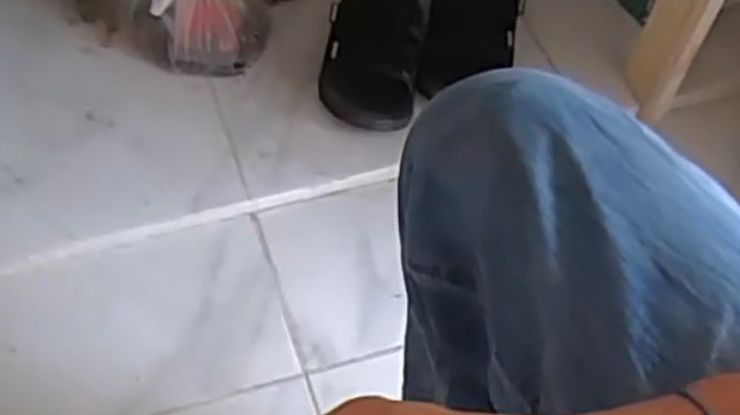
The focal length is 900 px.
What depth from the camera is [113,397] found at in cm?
83.3

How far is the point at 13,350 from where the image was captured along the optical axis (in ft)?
2.790

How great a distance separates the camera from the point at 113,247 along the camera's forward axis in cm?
91.0

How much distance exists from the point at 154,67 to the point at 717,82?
64.3cm

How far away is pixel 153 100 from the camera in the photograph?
3.232 ft

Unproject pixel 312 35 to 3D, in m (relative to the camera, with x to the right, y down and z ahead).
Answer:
(-0.067, -0.202, 1.053)

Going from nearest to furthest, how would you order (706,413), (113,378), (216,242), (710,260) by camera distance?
1. (706,413)
2. (710,260)
3. (113,378)
4. (216,242)

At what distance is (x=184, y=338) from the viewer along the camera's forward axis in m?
0.871

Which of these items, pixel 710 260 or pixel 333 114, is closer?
pixel 710 260

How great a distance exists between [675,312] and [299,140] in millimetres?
590

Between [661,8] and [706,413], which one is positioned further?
[661,8]

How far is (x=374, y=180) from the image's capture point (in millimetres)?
969

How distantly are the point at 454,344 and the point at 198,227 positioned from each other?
455mm

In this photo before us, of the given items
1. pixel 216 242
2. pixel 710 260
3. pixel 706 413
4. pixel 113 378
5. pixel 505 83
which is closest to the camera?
pixel 706 413

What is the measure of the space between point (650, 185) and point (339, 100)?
51.3 cm

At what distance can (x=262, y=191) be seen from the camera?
0.942 m

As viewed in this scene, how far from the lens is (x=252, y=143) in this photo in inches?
38.01

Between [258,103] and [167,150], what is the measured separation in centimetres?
11.5

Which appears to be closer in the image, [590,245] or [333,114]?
[590,245]

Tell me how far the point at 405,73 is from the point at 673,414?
67.0 cm

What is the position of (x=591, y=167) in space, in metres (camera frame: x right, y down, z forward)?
(0.115, -0.021, 0.482)

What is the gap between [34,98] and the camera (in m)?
0.979

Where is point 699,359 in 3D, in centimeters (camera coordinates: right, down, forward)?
(15.4, 7.2, 43.7)
